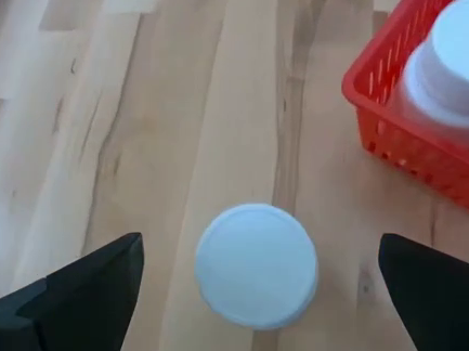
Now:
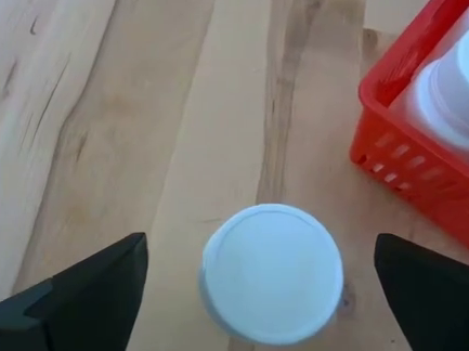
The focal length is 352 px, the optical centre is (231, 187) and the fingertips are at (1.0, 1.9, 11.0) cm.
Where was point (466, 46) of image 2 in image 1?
[442, 23]
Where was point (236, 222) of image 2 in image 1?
[219, 222]
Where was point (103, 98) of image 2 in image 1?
[132, 121]
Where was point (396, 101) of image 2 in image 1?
[394, 86]
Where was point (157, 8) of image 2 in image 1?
[173, 29]
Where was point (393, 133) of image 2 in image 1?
[384, 122]
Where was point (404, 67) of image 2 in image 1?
[395, 53]
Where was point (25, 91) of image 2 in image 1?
[70, 123]
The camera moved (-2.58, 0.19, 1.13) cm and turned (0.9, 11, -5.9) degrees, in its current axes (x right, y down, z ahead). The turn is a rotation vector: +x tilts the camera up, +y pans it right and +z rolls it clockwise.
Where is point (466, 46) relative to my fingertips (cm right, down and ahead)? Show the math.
Match in image 1: (442, 23)
Lens distortion: small
Without the rotation = (442, 23) rotated by (-0.9, -11, 5.9) degrees = (371, 61)
Disparity in x = 371 - 466 = -95 px
Pixels from centre = 371 - 231 = 140 px
Depth = (focal length * move right - pixels from centre * move ahead) / disparity = (352 * (-2.58) - 140 * 1.13) / (-95) = (-908.16 - 158.2) / (-95) = -1066.36 / (-95) = 11.2 cm
Right of the camera = (x - centre x) * depth / focal length = (466 - 231) * 11.2 / 352 = 7.5 cm
Down from the camera = (y - centre y) * depth / focal length = (46 - 187) * 11.2 / 352 = -4.5 cm
Offset = (right, down, depth) - fingertips = (7.5, -4.5, 11.2) - (1.0, 1.9, 11.0) = (6.5, -6.4, 0.2) cm
Would closing now pinch that exact spot? no
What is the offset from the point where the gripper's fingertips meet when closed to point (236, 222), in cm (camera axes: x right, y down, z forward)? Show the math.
Match in image 1: (219, 222)
Lens distortion: small
Without the rotation = (219, 222) rotated by (-0.9, -11, 5.9) degrees = (146, 224)
Disparity in x = 146 - 236 = -90 px
Pixels from centre = 146 - 231 = -85 px
Depth = (focal length * move right - pixels from centre * move ahead) / disparity = (352 * (-2.58) - (-85) * 1.13) / (-90) = (-908.16 - (-96.05)) / (-90) = -812.11 / (-90) = 9.0 cm
Right of the camera = (x - centre x) * depth / focal length = (236 - 231) * 9.0 / 352 = 0.1 cm
Down from the camera = (y - centre y) * depth / focal length = (222 - 187) * 9.0 / 352 = 0.9 cm
Offset = (right, down, depth) - fingertips = (0.1, 0.9, 9.0) - (1.0, 1.9, 11.0) = (-0.9, -1.0, -2.0) cm
Would closing now pinch that exact spot? maybe
